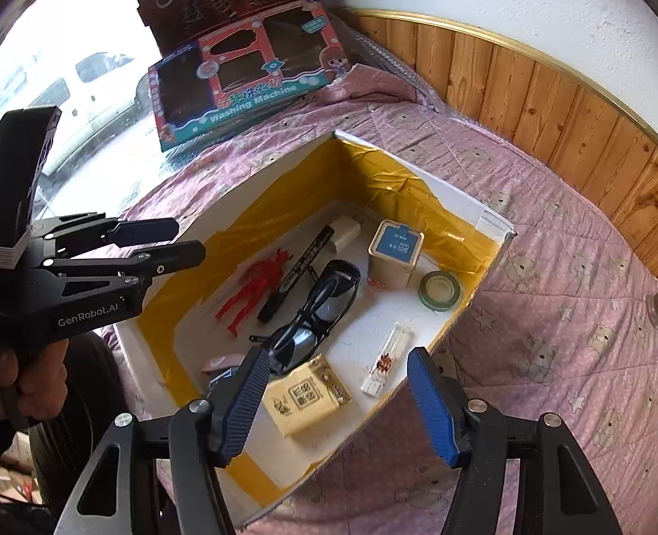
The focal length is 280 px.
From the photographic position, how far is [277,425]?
0.219 m

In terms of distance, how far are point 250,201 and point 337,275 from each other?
12.3cm

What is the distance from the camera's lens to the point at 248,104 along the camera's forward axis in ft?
1.707

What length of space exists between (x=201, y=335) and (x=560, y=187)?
2.152 ft

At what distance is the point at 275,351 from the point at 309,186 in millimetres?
195

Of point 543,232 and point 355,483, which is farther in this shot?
point 543,232

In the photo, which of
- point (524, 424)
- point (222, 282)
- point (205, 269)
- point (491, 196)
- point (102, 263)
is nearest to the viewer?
point (524, 424)

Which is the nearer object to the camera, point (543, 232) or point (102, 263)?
point (102, 263)

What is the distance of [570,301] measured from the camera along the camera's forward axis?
26.5cm

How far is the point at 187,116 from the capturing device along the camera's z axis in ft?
1.674

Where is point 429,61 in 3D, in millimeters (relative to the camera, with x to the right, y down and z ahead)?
(223, -477, 469)

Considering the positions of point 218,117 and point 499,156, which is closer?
point 499,156

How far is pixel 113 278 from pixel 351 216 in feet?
0.969

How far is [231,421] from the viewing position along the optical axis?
0.070 meters

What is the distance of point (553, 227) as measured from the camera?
333mm

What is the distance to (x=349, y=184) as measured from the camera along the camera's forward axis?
0.343 meters

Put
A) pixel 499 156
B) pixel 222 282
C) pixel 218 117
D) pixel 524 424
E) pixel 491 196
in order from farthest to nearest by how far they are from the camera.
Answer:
pixel 218 117, pixel 499 156, pixel 491 196, pixel 222 282, pixel 524 424

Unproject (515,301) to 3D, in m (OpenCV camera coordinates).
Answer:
(0.229, 0.040, 0.280)

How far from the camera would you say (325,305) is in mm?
283

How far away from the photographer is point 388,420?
23.3cm

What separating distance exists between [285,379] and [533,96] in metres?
0.621

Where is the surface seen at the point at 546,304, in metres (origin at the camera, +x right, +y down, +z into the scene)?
(0.280, 0.044, 0.270)

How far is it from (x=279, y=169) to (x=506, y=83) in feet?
1.606
